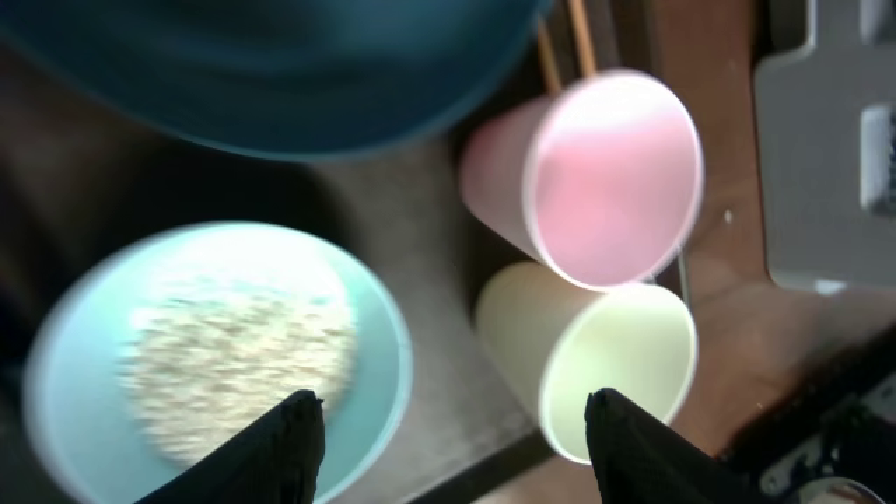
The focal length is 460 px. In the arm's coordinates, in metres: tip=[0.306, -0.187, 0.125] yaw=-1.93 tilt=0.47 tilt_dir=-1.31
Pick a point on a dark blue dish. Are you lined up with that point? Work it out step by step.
Dark blue dish: at (282, 79)
Going straight down, the gripper lands at: (355, 292)
Error right in the image: about -0.023 m
Error up in the image: about 0.086 m
Image right, in the arm's axes = (cos(yaw), sin(yaw)) = (cos(-1.93), sin(-1.93)) = (-0.352, -0.936)
Image up, in the arm's axes = (-sin(yaw), cos(yaw)) = (0.936, -0.352)
Move = error right * image right + error up * image up = -0.023 * (-0.352, -0.936) + 0.086 * (0.936, -0.352) = (0.089, -0.009) m
New position = tip + move = (0.306, -0.187) + (0.089, -0.009) = (0.395, -0.196) m
Length of the move = sqrt(0.089^2 + (-0.009)^2) = 0.089 m
Lined up (within 0.02 m)? 0.089 >= 0.02, so no
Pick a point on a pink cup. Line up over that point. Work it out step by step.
Pink cup: at (583, 165)
Going straight down, the gripper lands at: (355, 292)
Error right in the image: about 0.103 m
Error up in the image: about 0.053 m
Image right, in the arm's axes = (cos(yaw), sin(yaw)) = (cos(-1.93), sin(-1.93)) = (-0.352, -0.936)
Image up, in the arm's axes = (-sin(yaw), cos(yaw)) = (0.936, -0.352)
Move = error right * image right + error up * image up = 0.103 * (-0.352, -0.936) + 0.053 * (0.936, -0.352) = (0.013, -0.115) m
New position = tip + move = (0.306, -0.187) + (0.013, -0.115) = (0.319, -0.302) m
Length of the move = sqrt(0.013^2 + (-0.115)^2) = 0.116 m
Lined up to begin with (within 0.02 m)? 0.116 >= 0.02, so no
